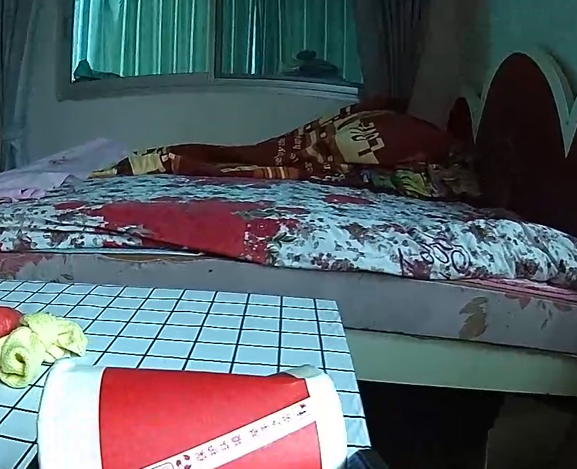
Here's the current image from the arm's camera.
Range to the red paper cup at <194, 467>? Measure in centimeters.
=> 8.7 centimeters.
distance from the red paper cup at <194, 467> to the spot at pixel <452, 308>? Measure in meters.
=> 0.649 meters.
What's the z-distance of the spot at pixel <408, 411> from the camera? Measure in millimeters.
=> 1017 millimeters.
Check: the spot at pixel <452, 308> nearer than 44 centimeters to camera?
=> No.
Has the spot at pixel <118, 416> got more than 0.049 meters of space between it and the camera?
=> Yes.
